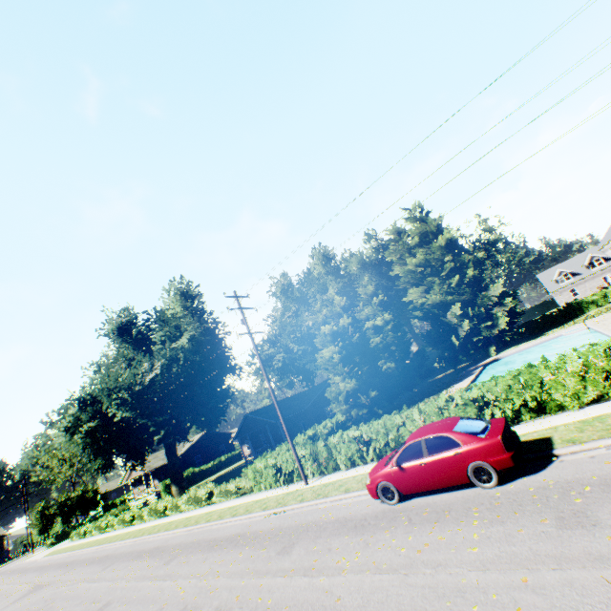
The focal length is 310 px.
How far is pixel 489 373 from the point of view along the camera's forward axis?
3412 centimetres

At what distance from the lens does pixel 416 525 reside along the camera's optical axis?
25.7 feet

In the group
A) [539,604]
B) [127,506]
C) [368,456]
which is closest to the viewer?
[539,604]

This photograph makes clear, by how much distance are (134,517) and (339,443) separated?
28398 millimetres

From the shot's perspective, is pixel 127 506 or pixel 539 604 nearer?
pixel 539 604

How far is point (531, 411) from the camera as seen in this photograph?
463 inches

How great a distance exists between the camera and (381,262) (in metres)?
68.2

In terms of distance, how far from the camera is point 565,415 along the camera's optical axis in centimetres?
1027

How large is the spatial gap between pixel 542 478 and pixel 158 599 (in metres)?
12.6

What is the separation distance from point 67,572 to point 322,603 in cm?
2685

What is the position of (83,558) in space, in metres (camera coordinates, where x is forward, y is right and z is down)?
(25.09, -18.23, 20.74)

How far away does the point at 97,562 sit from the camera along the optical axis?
814 inches

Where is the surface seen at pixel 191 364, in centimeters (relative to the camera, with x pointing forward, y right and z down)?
(3347, -1250, 643)

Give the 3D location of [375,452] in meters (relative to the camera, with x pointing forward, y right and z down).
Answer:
(14.77, 3.39, 7.08)

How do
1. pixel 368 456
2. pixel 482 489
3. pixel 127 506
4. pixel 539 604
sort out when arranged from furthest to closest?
1. pixel 127 506
2. pixel 368 456
3. pixel 482 489
4. pixel 539 604

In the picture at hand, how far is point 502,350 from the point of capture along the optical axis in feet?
132

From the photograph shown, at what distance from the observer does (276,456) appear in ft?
65.4

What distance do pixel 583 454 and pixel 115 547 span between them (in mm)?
30462

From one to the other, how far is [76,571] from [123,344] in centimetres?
1921

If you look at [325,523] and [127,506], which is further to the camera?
[127,506]

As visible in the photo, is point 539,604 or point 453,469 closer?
point 539,604

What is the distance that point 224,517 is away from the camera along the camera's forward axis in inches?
669

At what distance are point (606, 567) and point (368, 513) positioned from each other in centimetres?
653
